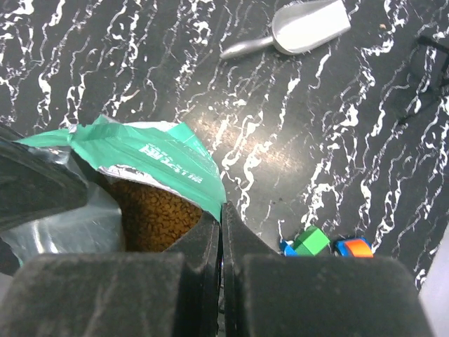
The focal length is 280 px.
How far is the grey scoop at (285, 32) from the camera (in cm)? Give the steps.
True size ≈ 23.5 cm
Edge pixels: (220, 56), (345, 11)
Size in pixels = √((345 − 220)² + (56 − 11)²) = 133 px
Depth = focal length × true size ÷ size in pixels = 280 × 23.5 ÷ 133 = 49.5 cm
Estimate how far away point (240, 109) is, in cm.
49.4
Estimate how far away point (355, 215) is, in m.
0.511
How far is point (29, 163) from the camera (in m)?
0.119
